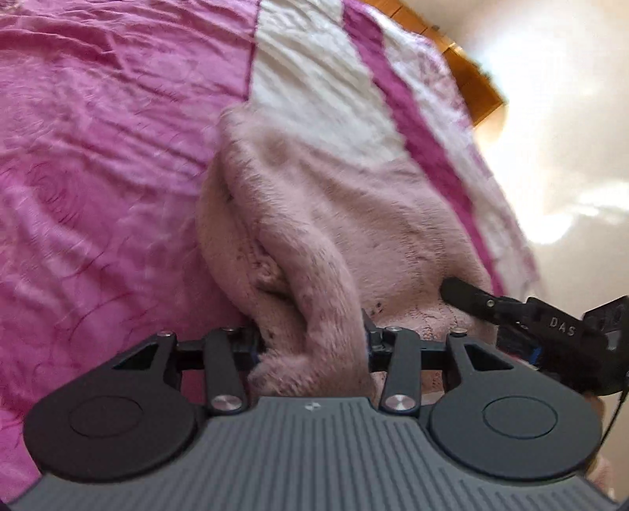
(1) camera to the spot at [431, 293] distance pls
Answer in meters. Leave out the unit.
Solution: 0.190
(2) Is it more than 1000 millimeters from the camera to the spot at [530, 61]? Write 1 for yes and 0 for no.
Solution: 1
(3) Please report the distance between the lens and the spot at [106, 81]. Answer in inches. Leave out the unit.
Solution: 7.5
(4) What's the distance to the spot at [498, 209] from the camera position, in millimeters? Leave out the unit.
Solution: 624
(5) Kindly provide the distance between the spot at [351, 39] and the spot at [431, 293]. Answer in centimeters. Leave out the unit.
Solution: 82.3
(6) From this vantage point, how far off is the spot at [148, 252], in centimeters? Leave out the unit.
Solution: 15.8
